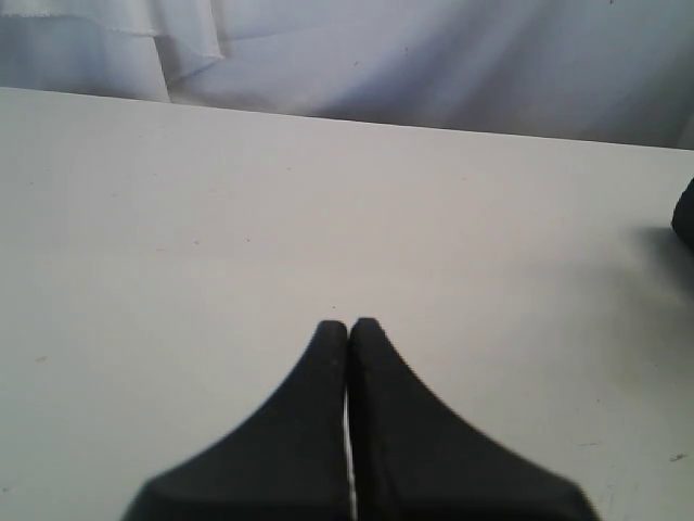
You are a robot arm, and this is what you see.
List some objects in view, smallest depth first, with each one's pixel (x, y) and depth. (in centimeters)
1. black object: [682, 224]; 48.4 cm
2. white fabric curtain: [616, 71]; 80.3 cm

